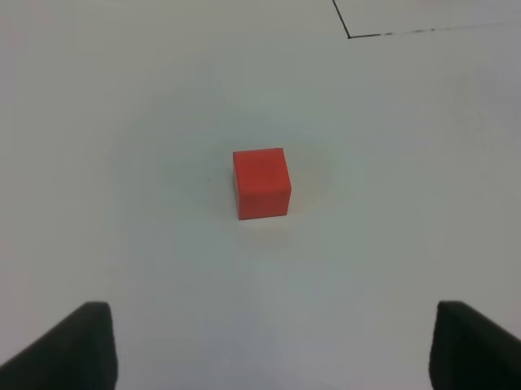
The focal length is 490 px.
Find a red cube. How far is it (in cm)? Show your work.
Position in the image: (261, 176)
Edge pixels: (234, 186), (289, 181)
Size in pixels = sqrt((289 - 234)^2 + (186 - 181)^2) = 55 px
Actual size ≈ 4.0 cm
Distance from the camera = focal length * actual size / size in pixels = 490 * 4.0 / 55 = 35.6 cm
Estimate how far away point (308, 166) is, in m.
0.428
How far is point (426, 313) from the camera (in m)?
0.358
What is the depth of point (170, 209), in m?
0.402
